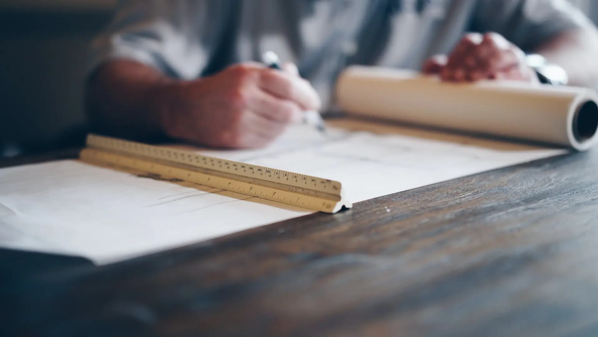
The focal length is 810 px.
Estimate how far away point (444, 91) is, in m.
0.84
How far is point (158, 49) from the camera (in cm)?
90.8
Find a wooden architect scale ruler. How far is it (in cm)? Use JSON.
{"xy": [216, 173], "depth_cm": 63.7}
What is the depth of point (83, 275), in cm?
48.2
